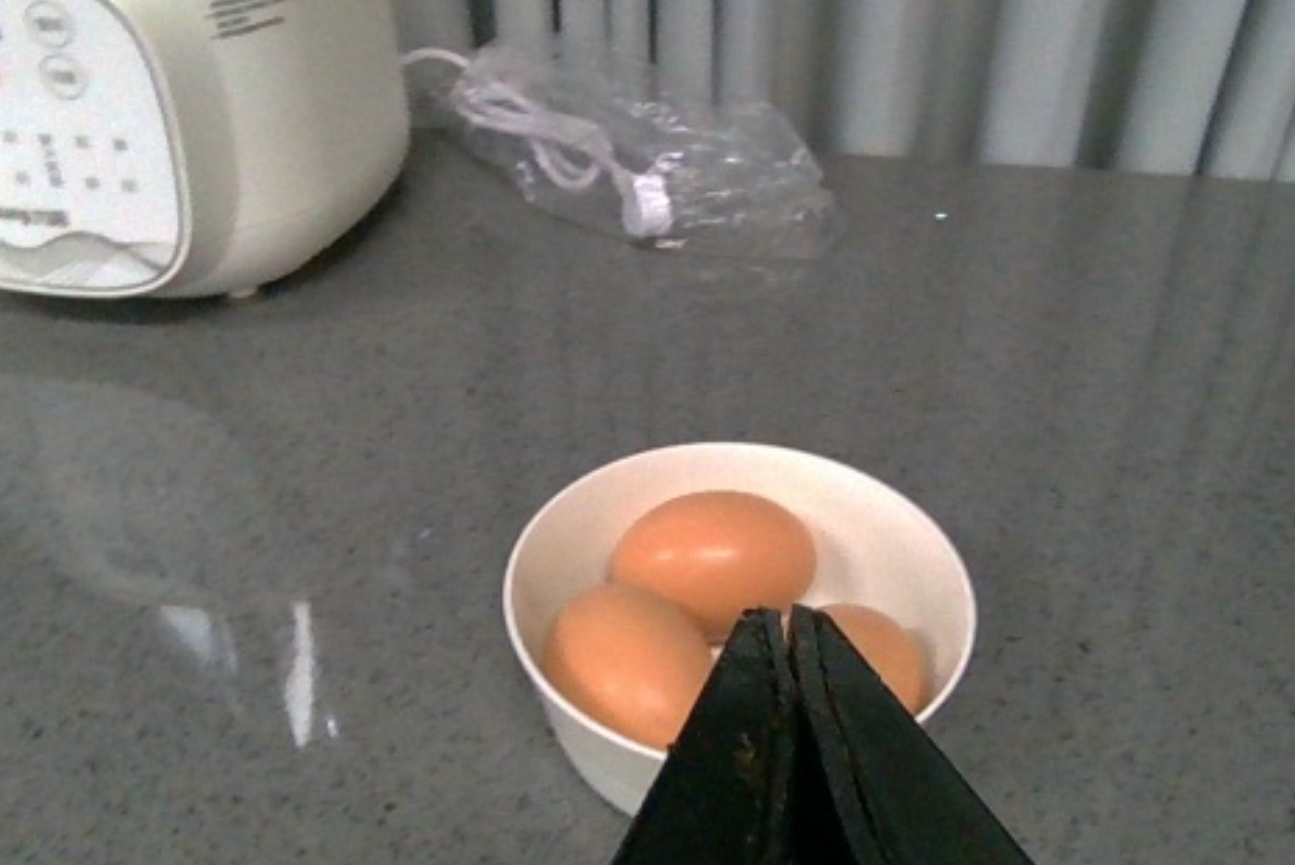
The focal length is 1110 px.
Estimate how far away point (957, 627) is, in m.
0.272
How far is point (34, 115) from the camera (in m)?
0.411
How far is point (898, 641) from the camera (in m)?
0.272
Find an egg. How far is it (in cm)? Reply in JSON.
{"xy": [626, 657], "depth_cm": 26.2}
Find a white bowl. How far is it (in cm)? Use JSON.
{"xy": [885, 560], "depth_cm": 30.9}
